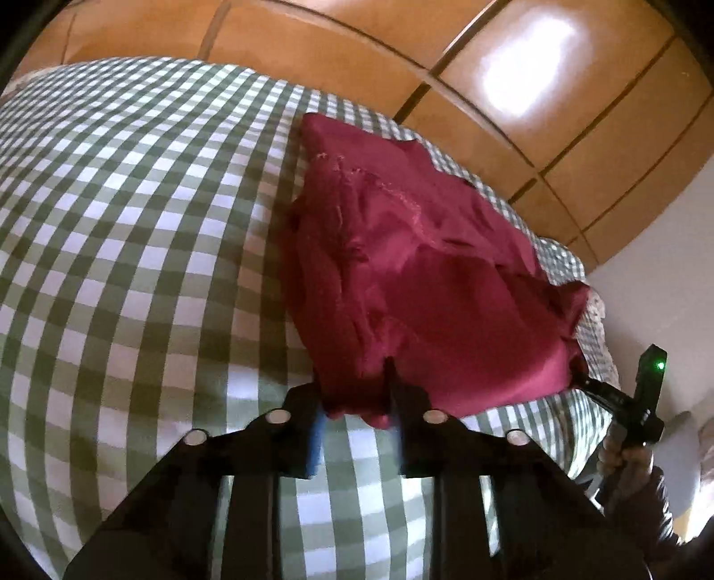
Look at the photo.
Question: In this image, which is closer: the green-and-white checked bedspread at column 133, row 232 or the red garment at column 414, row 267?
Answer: The green-and-white checked bedspread

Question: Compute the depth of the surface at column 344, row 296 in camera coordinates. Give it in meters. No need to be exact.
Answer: Approximately 0.13 meters

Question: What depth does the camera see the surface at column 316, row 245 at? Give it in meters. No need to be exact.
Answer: Approximately 0.15 meters

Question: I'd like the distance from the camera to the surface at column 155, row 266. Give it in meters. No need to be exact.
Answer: Approximately 0.12 meters

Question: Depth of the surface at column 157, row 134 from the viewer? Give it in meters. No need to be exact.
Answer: Approximately 0.16 meters

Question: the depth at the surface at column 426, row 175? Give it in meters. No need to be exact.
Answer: Approximately 0.31 meters

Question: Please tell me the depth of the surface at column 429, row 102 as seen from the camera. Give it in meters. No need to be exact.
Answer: Approximately 0.42 meters

